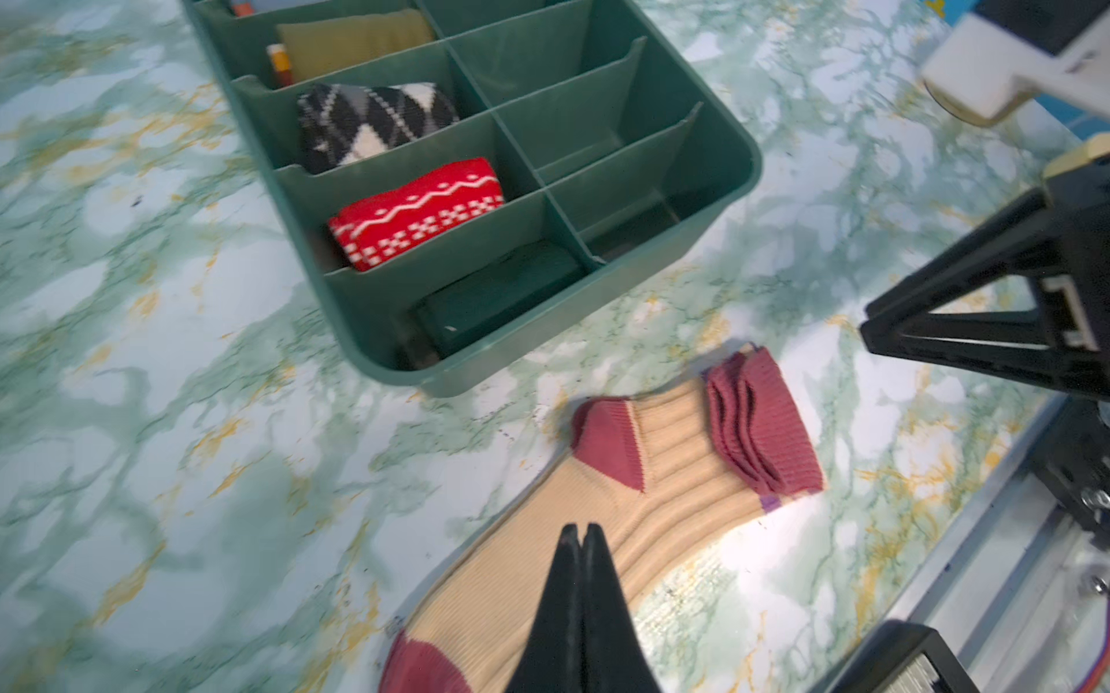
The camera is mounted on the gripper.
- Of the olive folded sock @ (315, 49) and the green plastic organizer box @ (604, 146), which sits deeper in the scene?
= green plastic organizer box
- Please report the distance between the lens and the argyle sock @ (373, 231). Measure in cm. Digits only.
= 19.9
